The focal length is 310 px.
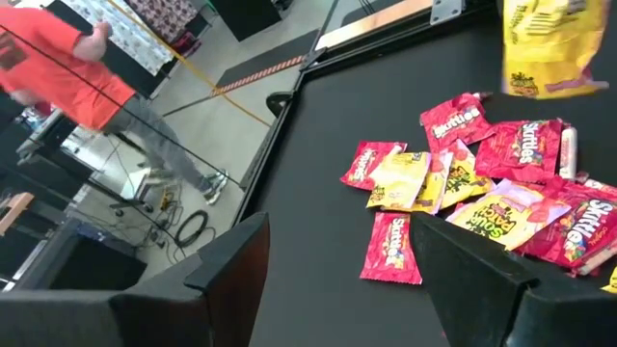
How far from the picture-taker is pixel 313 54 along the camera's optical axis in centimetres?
73.6

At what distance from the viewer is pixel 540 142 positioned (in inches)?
12.82

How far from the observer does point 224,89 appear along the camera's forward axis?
3.513m

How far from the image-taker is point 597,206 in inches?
10.03

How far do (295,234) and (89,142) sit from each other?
376.5 centimetres

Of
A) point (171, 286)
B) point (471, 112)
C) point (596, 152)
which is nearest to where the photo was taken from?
point (171, 286)

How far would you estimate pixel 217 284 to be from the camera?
0.208ft

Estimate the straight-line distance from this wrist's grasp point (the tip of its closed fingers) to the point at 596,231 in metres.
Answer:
0.253

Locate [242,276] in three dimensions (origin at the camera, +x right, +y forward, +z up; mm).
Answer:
(-17, 77, -25)

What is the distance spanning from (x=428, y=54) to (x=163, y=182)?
2846 millimetres

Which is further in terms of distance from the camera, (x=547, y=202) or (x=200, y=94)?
(x=200, y=94)

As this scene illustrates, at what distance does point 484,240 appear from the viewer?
0.080m

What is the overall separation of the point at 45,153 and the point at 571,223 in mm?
3021

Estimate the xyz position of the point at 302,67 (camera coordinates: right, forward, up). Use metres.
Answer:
(-0.020, 0.722, 0.251)

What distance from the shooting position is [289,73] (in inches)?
109.72

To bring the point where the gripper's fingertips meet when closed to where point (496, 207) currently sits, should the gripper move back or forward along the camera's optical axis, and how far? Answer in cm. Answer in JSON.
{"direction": "forward", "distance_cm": 18.6}

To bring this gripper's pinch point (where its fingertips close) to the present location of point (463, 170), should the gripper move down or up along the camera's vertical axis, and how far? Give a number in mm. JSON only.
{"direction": "up", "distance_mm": 26}

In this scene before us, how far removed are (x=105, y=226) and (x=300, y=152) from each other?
2.657 meters

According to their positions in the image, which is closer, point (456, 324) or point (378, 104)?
point (456, 324)

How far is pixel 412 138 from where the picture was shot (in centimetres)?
43.8

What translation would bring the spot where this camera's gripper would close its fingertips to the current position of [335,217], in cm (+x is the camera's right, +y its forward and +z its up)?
(2.3, 32.1, -3.7)

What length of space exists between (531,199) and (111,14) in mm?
5622

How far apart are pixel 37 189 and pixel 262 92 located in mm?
1966

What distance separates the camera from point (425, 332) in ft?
0.945

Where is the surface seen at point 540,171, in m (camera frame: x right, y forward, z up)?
(0.229, 0.308, 0.005)

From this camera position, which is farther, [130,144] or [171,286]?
[130,144]

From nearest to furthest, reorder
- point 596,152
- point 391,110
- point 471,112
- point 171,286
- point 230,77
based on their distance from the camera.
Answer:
point 171,286 < point 596,152 < point 471,112 < point 391,110 < point 230,77
